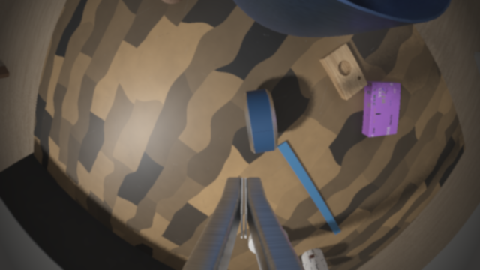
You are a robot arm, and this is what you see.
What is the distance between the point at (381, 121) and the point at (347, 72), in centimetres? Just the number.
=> 11
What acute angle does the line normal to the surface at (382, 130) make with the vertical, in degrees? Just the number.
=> 0
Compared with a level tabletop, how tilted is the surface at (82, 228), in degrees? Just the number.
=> 90
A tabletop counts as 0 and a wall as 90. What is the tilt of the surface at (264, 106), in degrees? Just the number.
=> 38
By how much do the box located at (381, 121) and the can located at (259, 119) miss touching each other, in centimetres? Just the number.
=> 17
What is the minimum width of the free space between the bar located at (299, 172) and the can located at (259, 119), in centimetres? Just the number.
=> 3
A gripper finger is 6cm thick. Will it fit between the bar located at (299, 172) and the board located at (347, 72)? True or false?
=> true
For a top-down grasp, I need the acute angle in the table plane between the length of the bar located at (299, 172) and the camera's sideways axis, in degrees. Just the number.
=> 54
